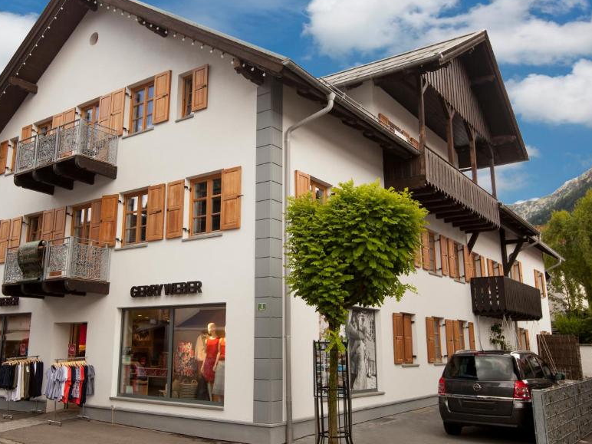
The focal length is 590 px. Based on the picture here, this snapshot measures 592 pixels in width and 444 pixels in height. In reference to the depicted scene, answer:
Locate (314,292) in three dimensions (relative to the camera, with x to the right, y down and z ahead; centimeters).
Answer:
(25, 94, 796)

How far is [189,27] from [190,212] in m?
4.12

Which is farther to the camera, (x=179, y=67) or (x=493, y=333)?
(x=493, y=333)

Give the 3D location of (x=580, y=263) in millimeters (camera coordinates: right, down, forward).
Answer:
(20628, 2995, 44443)

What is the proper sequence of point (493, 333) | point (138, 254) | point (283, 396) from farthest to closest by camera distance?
point (493, 333) > point (138, 254) > point (283, 396)

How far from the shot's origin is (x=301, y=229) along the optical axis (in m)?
8.25

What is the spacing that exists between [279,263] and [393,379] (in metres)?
5.73

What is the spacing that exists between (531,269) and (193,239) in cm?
2448

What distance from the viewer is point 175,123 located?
14.1 m

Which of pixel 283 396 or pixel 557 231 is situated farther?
pixel 557 231

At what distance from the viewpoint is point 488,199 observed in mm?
20830

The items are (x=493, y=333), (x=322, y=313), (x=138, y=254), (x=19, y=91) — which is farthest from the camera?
(x=493, y=333)

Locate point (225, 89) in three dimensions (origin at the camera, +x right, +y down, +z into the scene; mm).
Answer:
(-1601, -2992, 13242)

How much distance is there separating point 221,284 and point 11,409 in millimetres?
7963

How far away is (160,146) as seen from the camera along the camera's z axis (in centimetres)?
1419

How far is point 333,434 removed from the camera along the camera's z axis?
764 centimetres

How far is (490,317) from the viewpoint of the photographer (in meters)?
23.5

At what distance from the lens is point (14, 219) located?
1745cm

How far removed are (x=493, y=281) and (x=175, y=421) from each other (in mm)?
13722

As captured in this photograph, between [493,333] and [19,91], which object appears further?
[493,333]

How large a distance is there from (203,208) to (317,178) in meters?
2.68

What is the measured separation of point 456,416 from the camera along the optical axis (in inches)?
461

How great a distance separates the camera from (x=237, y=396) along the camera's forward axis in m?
11.4
